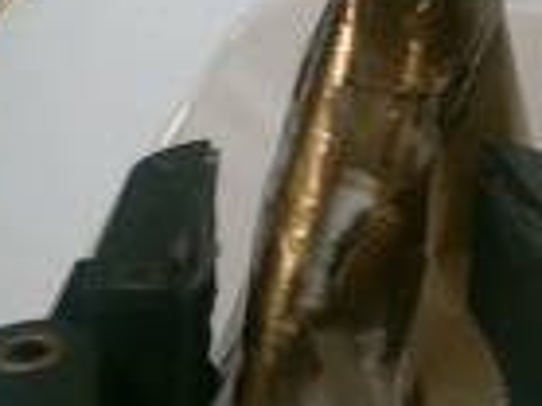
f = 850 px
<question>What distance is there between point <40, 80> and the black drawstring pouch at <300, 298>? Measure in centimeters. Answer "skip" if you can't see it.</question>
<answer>skip</answer>
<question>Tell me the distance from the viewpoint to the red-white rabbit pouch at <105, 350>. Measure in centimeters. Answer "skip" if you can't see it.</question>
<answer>skip</answer>
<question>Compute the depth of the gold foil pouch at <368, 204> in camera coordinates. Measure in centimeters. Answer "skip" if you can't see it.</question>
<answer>About 8.7 cm.</answer>
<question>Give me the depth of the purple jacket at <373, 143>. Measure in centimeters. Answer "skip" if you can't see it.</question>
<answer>skip</answer>
